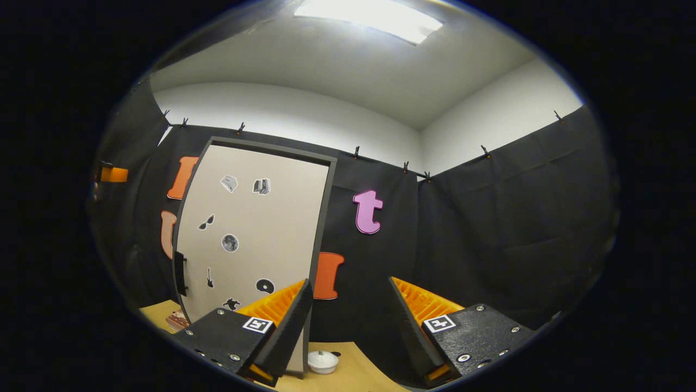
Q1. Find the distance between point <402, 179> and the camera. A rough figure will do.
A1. 54 in

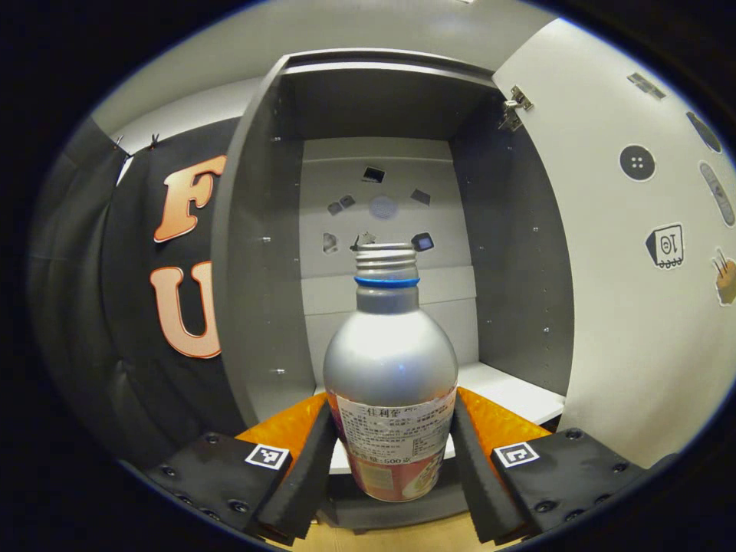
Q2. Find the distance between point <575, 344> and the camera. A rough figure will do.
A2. 8 in

